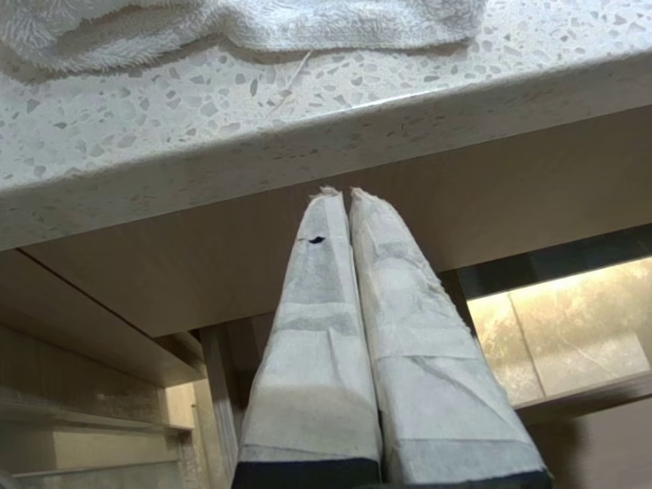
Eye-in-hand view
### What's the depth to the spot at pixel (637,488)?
about 68.9 cm

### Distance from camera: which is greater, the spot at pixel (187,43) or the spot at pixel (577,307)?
the spot at pixel (577,307)

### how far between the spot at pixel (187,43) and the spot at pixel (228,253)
about 16.5 cm

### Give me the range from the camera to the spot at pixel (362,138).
about 17.8 cm

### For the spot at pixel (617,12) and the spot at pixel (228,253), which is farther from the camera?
the spot at pixel (228,253)

